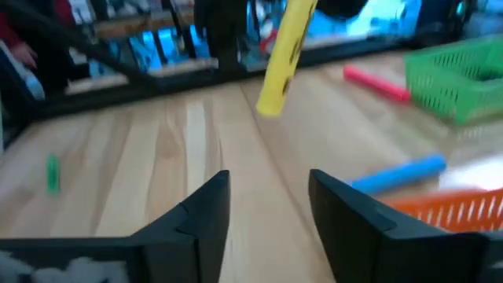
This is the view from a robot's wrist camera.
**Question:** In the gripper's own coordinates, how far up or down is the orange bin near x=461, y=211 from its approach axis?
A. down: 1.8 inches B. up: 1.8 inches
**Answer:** A.

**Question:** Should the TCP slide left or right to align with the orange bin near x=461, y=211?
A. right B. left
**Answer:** A.

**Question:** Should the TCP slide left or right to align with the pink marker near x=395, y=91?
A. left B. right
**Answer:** B.

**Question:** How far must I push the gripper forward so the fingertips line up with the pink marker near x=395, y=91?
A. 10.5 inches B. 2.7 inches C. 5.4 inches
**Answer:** A.

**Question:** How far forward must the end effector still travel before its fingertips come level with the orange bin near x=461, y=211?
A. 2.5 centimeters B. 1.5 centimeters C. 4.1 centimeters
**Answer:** C.

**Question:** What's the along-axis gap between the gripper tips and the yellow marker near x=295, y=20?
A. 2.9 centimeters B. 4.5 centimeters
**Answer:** A.

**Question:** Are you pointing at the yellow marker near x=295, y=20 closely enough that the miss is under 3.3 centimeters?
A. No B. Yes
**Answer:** A.

